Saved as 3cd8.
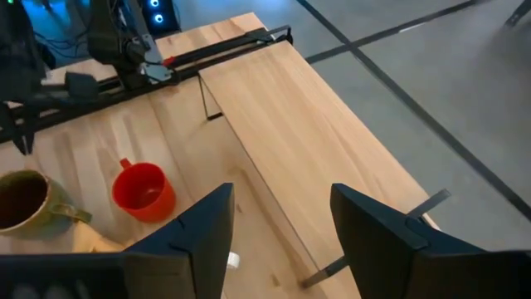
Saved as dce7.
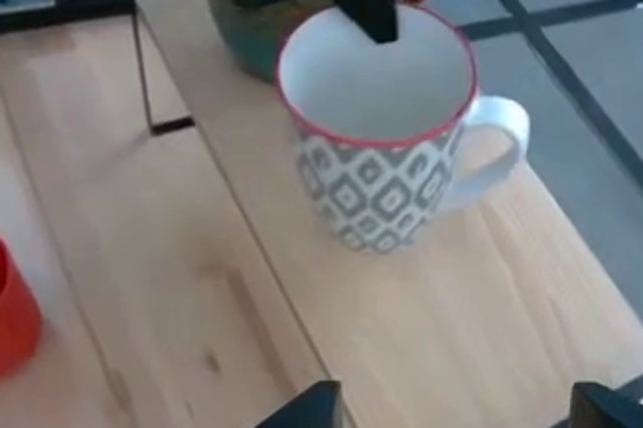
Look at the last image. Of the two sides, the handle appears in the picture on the right.
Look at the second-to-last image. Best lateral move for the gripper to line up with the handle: left.
